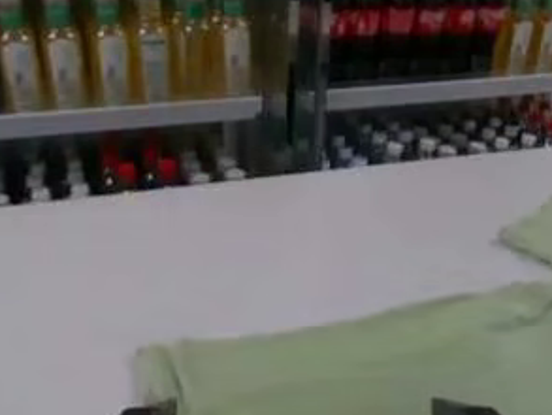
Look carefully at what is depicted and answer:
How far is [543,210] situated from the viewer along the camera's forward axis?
59.4 cm

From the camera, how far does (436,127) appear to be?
1.49 meters

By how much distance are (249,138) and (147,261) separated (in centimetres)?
79.5

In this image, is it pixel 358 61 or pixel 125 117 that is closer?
pixel 125 117

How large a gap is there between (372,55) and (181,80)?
37.8 cm

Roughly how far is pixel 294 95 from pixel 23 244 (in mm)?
657

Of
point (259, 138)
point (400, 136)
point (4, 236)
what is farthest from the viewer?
point (400, 136)

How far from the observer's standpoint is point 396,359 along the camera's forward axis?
0.39m

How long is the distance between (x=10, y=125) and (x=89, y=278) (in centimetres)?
63.7

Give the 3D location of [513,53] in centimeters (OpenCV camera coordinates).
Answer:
(49.8, -32.0, 132.5)

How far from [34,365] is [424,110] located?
134.0 cm

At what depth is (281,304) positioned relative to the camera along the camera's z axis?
1.440 feet

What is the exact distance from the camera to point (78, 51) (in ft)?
3.35

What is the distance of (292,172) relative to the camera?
3.715 feet

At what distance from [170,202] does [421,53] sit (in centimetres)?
84.0

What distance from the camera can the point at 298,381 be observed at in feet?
1.20

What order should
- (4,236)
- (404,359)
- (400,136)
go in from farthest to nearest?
(400,136) → (4,236) → (404,359)

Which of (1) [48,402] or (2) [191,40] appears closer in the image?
(1) [48,402]

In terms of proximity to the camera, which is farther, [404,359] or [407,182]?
[407,182]

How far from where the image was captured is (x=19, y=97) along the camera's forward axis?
1014 millimetres

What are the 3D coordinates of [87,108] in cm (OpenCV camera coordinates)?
(-31.5, -16.3, 104.8)

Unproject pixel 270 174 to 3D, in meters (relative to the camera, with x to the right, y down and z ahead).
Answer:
(-0.011, -0.060, 1.183)

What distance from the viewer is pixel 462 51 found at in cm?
129.2
